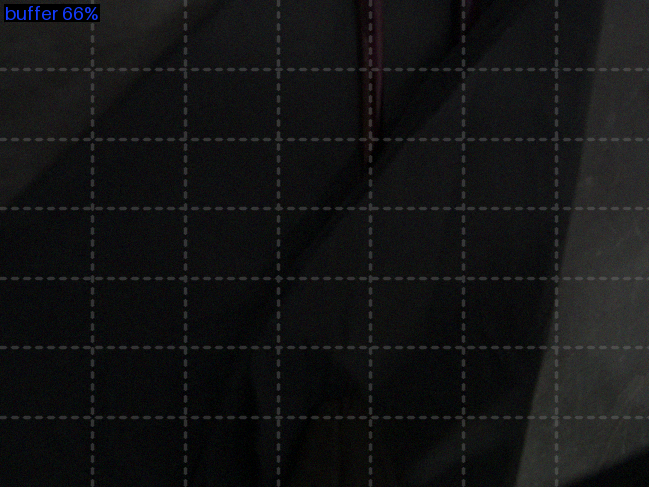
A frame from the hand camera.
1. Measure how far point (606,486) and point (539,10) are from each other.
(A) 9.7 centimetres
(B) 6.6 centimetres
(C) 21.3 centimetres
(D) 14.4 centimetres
A
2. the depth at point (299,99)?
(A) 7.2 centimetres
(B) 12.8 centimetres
A
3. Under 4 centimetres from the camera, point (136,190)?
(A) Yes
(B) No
B
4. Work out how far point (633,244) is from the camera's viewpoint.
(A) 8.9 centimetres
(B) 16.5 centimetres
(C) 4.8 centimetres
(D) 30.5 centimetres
B
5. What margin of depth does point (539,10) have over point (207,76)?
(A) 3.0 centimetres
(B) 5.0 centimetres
A
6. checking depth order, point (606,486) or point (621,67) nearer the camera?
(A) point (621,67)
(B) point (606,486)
B
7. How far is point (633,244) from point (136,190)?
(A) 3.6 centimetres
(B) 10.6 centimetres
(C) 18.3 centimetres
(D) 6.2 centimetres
C
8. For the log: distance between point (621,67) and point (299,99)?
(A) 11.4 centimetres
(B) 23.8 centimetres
A
